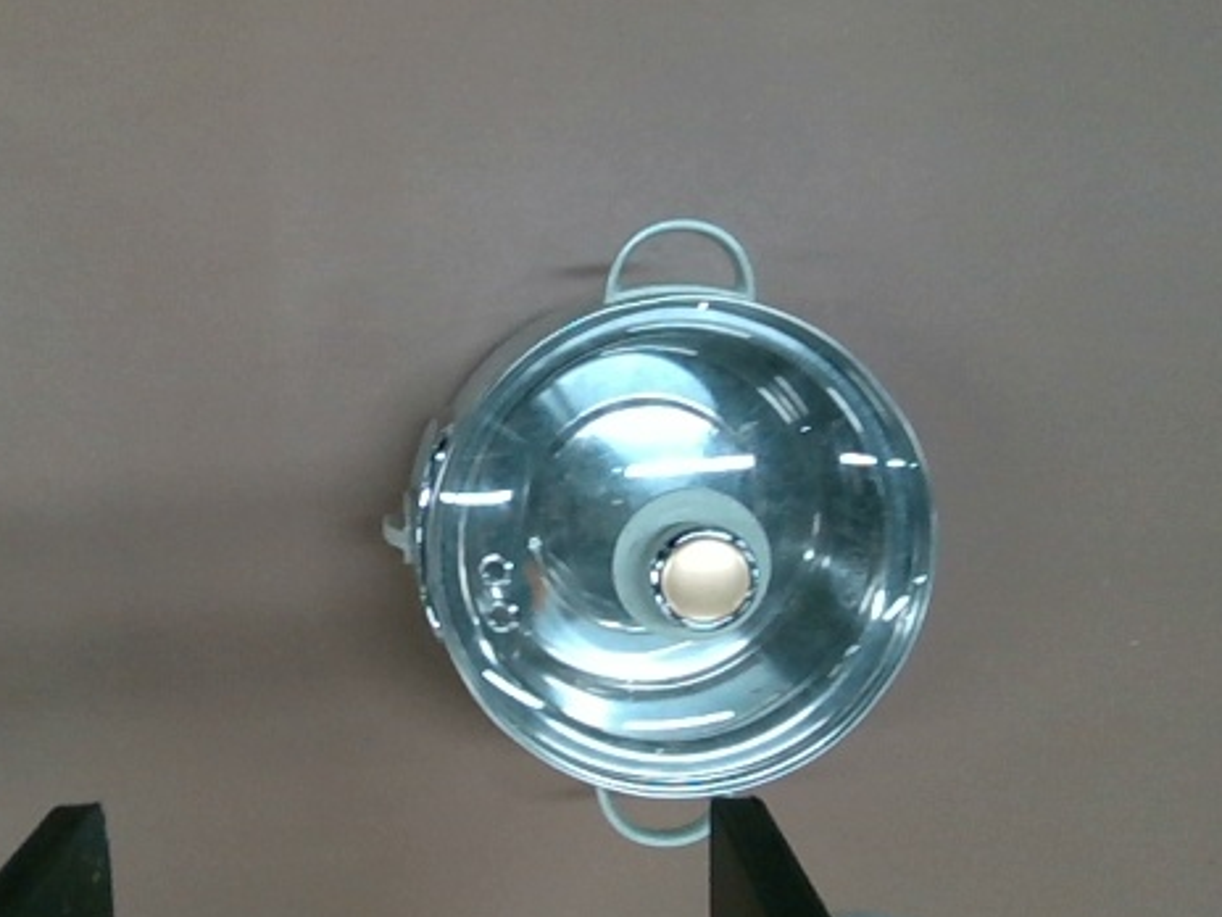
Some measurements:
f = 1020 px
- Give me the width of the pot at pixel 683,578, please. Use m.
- around 0.252 m
